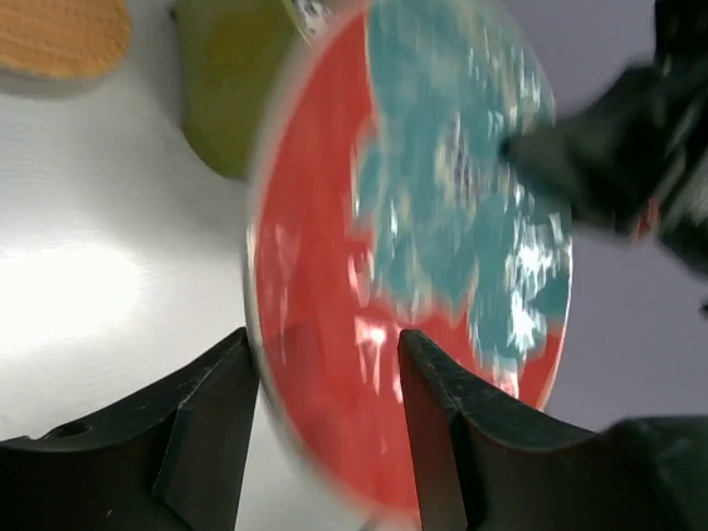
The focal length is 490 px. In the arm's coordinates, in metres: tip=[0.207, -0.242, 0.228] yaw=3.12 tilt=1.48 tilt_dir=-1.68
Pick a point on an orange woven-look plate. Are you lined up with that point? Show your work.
Orange woven-look plate: at (47, 25)
Going straight down, the gripper lands at: (305, 347)
Offset right in the image ~ -0.102 m
Offset up in the image ~ 0.290 m
Image right, in the arm's axes = (cos(yaw), sin(yaw)) = (cos(3.12), sin(3.12)) = (-1.000, 0.022)
Image up, in the arm's axes = (-sin(yaw), cos(yaw)) = (-0.022, -1.000)
Move = offset right * image right + offset up * image up = -0.102 * (-1.000, 0.022) + 0.290 * (-0.022, -1.000) = (0.096, -0.292) m
Target = tip + move = (0.207, -0.242) + (0.096, -0.292) = (0.303, -0.534) m
Distance to move = sqrt(0.096**2 + (-0.292)**2) = 0.307 m
Lined up (within 0.02 m)? 0.307 >= 0.02, so no
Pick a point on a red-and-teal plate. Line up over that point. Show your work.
Red-and-teal plate: at (392, 223)
Going straight down, the gripper lands at: (305, 347)
Offset right in the image ~ 0.031 m
Offset up in the image ~ 0.060 m
Image right, in the arm's axes = (cos(yaw), sin(yaw)) = (cos(3.12), sin(3.12)) = (-1.000, 0.022)
Image up, in the arm's axes = (-sin(yaw), cos(yaw)) = (-0.022, -1.000)
Move = offset right * image right + offset up * image up = 0.031 * (-1.000, 0.022) + 0.060 * (-0.022, -1.000) = (-0.032, -0.059) m
Target = tip + move = (0.207, -0.242) + (-0.032, -0.059) = (0.175, -0.301) m
Distance to move = sqrt((-0.032)**2 + (-0.059)**2) = 0.067 m
Lined up already (within 0.02 m)? 0.067 >= 0.02, so no
